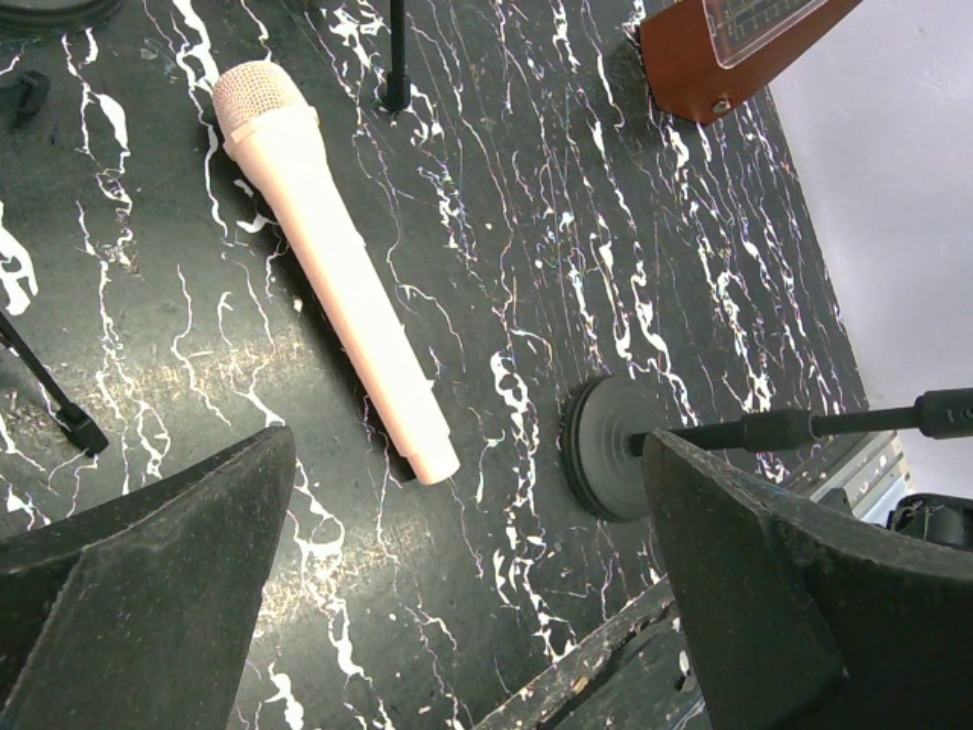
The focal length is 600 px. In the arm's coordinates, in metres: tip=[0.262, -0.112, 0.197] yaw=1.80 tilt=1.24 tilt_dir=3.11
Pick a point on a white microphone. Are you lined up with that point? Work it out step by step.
White microphone: pixel (268, 122)
Going straight down, the gripper lands at: (247, 487)
Error right in the image ≈ -0.024 m (measured parallel to the ground, though from here the point appears right of the landing spot)
Error up in the image ≈ 0.167 m
Image right, in the arm's axes = (cos(yaw), sin(yaw)) = (cos(1.80), sin(1.80)) = (-0.227, 0.974)
Image up, in the arm's axes = (-sin(yaw), cos(yaw)) = (-0.974, -0.227)
Move = error right × image right + error up × image up = -0.024 × (-0.227, 0.974) + 0.167 × (-0.974, -0.227) = (-0.157, -0.061) m
Goal = tip + move = (0.262, -0.112) + (-0.157, -0.061) = (0.105, -0.173) m
Length of the move = √((-0.157)² + (-0.061)²) = 0.168 m
Lined up (within 0.02 m)? 0.168 ≥ 0.02, so no
